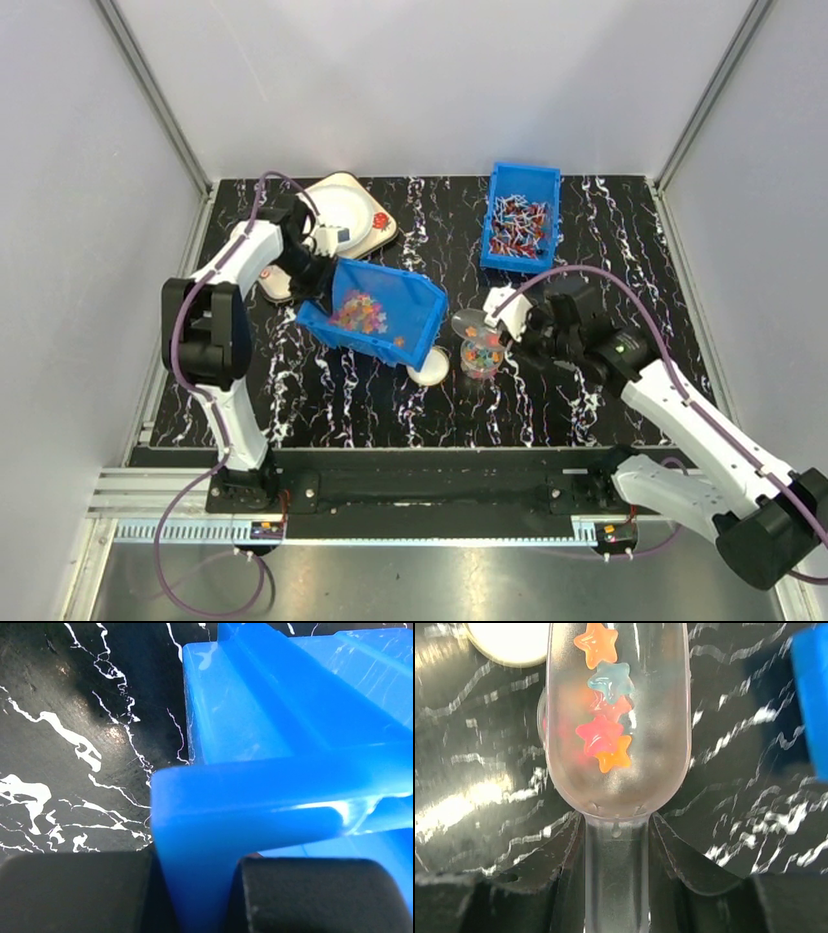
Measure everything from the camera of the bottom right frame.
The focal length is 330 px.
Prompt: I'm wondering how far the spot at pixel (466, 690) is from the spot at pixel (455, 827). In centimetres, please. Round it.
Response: ~12 centimeters

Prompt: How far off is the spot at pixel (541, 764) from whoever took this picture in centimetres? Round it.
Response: ~29 centimeters

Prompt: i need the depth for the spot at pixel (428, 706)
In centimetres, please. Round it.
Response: ~26 centimeters

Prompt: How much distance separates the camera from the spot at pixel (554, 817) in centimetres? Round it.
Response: ~30 centimeters

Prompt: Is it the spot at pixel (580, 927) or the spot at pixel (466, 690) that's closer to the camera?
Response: the spot at pixel (580, 927)

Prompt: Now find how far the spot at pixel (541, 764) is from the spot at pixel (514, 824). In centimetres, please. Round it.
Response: ~6 centimeters

